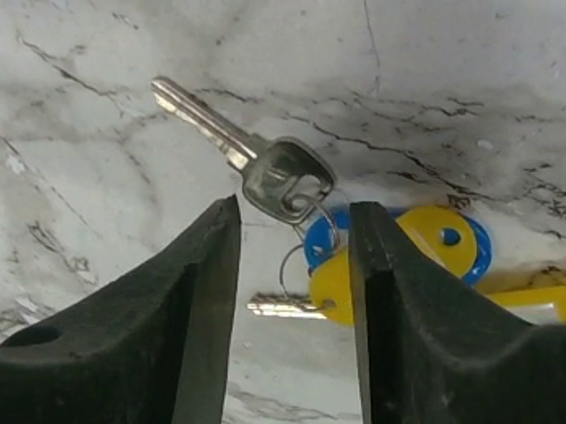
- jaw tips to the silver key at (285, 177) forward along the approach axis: 1.3 centimetres
